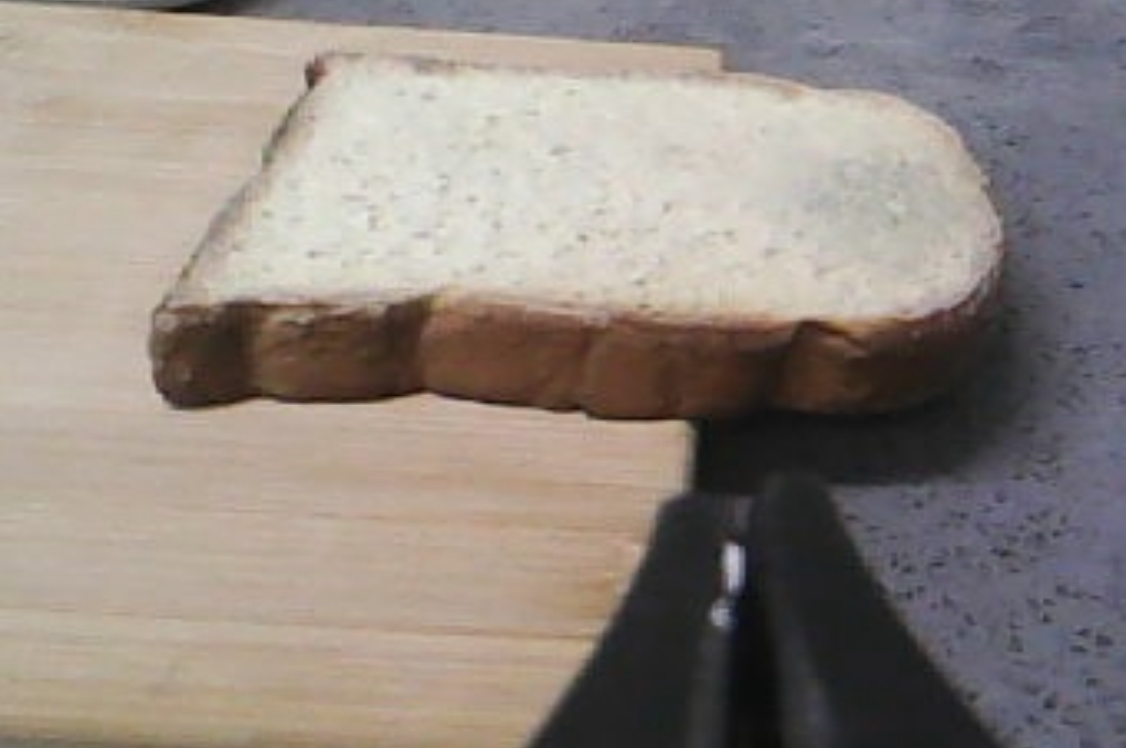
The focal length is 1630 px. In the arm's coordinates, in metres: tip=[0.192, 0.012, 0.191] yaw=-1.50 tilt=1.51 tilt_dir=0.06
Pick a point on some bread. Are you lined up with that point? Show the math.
Bread: pixel (591, 233)
Where the gripper would land, going straight down: below the picture
Gap right in the picture ~ -0.026 m
Gap up in the picture ~ 0.160 m
Picture right, in the arm's axes = (cos(yaw), sin(yaw)) = (cos(-1.50), sin(-1.50)) = (0.071, -0.997)
Picture up, in the arm's axes = (-sin(yaw), cos(yaw)) = (0.997, 0.071)
Move = gap right * picture right + gap up * picture up = -0.026 * (0.071, -0.997) + 0.160 * (0.997, 0.071) = (0.158, 0.037) m
Goal = tip + move = (0.192, 0.012) + (0.158, 0.037) = (0.350, 0.049) m
Distance to move = sqrt(0.158**2 + 0.037**2) = 0.162 m
Lined up (within 0.02 m)? 0.162 >= 0.02, so no
